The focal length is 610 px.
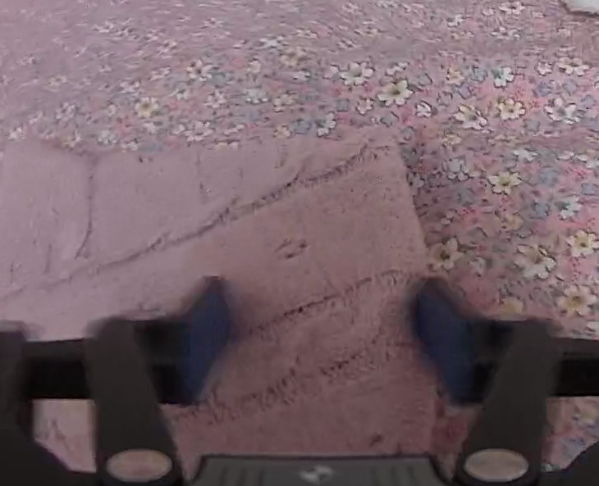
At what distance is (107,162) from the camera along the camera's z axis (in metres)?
0.24

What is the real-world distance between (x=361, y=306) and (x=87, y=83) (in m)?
0.22

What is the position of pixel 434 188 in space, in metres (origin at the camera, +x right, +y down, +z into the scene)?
(0.044, -0.018, 0.196)

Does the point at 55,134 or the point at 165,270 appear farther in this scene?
the point at 55,134

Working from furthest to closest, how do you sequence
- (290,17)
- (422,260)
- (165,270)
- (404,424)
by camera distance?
1. (290,17)
2. (165,270)
3. (422,260)
4. (404,424)

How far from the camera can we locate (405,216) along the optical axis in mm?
177

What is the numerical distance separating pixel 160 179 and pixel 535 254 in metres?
0.14

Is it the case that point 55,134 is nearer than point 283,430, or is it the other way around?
point 283,430

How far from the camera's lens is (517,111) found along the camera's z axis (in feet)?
0.69

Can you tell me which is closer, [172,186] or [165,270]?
[165,270]

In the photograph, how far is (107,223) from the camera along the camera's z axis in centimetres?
21.7

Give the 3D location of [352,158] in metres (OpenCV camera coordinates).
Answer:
(0.018, -0.028, 0.202)

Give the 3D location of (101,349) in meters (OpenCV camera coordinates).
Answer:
(-0.029, 0.016, 0.086)

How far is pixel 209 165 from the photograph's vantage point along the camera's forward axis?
0.22 m

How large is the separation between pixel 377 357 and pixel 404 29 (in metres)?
0.18

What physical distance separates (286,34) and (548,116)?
135 mm

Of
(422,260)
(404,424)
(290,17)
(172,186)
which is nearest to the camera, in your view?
(404,424)

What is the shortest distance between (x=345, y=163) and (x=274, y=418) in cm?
9.7

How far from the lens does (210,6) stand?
34.0 centimetres

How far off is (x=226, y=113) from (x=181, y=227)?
0.212ft

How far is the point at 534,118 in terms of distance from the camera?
206 mm

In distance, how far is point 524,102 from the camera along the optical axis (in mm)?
212

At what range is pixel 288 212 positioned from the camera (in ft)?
0.63
